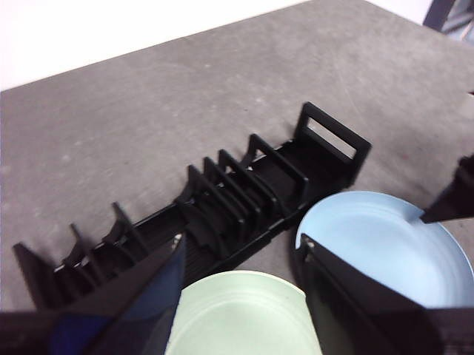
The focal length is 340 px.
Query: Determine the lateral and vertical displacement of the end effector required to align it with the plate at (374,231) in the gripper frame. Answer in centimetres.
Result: 17.2 right, 14.7 down
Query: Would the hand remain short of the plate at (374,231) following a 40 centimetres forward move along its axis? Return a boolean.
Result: false
